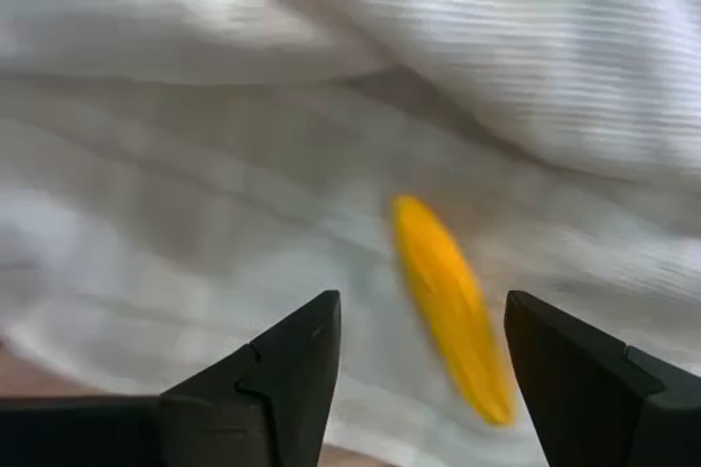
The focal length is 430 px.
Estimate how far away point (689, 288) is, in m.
0.110
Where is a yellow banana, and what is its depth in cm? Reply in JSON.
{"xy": [437, 272], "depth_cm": 10.3}
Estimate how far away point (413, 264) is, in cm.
10.5
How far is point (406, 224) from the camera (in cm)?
10.4
